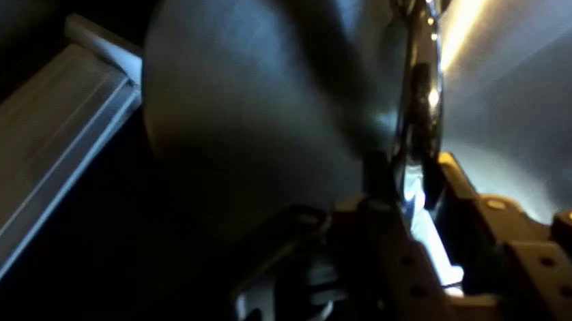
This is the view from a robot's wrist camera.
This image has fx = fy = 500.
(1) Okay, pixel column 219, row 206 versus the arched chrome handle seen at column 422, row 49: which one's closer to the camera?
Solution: arched chrome handle seen at column 422, row 49
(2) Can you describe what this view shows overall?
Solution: It is a dim, blurry close-up of smooth metallic surfaces, with strong glare on the right and deep shadow at the lower left. A shiny, slender metal piece stands out on the right, and dark mechanical parts, probably the gripper, fill the lower right.
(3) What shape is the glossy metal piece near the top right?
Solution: It is a long, slender piece with rounded, slightly curved sides.
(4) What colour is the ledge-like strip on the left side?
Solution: Dull grey
